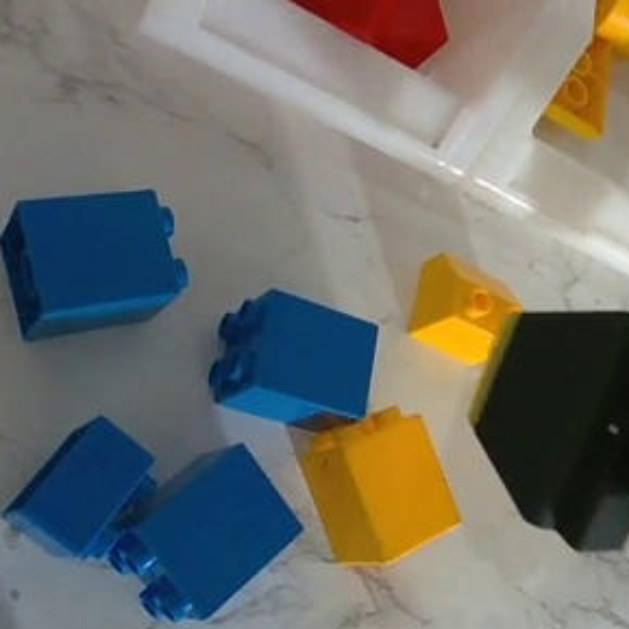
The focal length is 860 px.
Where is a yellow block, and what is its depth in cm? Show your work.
Position in the image: (375, 477)
Edge pixels: (355, 426), (405, 553)
Size in pixels = √((405 - 355)² + (553 - 426)²) = 136 px
Physical size ≈ 4.2 cm
Depth = focal length × physical size / size in pixels = 860 × 4.2 / 136 = 26.6 cm
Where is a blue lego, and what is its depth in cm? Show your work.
Position in the image: (90, 262)
Edge pixels: (7, 274), (168, 246)
Size in pixels = √((168 - 7)² + (274 - 246)²) = 163 px
Physical size ≈ 4.6 cm
Depth = focal length × physical size / size in pixels = 860 × 4.6 / 163 = 24.3 cm
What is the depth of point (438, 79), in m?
0.32
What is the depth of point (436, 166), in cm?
30.2
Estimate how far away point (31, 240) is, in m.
0.22
